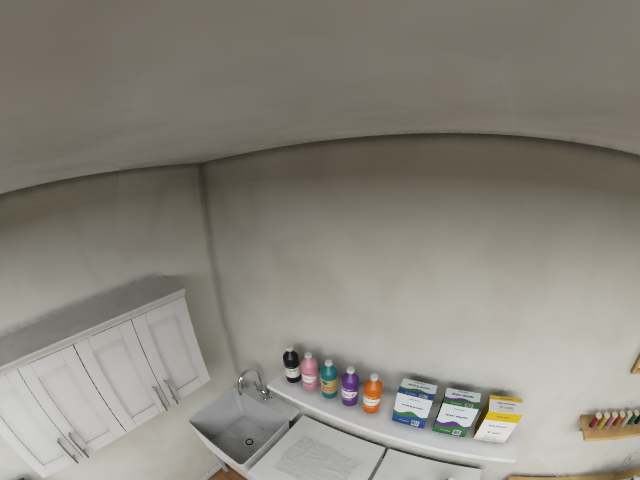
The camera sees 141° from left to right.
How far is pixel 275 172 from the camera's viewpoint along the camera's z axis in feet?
3.796

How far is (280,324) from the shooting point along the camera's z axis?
4.572ft

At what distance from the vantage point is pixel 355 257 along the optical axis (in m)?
1.042

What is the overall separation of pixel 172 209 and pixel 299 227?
2.552 feet

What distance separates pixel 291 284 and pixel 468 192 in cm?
89.6

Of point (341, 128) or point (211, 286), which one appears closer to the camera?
point (341, 128)

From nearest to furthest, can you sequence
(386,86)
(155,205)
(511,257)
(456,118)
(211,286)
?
(386,86)
(456,118)
(511,257)
(155,205)
(211,286)

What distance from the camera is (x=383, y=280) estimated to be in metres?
0.998

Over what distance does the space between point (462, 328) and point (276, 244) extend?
0.914m

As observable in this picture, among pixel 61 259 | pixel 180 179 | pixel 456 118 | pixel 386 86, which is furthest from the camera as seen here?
pixel 180 179

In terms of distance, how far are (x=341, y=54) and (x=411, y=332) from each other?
101.0 cm

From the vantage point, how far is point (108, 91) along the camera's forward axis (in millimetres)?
208

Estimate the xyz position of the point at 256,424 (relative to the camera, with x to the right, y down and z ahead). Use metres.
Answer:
(-0.506, 1.469, 1.673)

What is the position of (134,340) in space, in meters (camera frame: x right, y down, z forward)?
(-0.819, 0.444, 0.888)

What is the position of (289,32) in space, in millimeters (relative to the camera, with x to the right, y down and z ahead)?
(-28, -188, 183)

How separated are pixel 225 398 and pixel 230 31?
212.9cm

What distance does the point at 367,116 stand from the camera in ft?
1.848

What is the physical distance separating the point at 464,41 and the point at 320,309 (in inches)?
45.94

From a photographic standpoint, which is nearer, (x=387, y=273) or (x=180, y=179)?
(x=387, y=273)

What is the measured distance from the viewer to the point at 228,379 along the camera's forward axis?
5.741 feet

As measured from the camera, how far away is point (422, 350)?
97.0cm

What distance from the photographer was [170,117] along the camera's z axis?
39.6cm

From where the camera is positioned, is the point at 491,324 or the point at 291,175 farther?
the point at 291,175
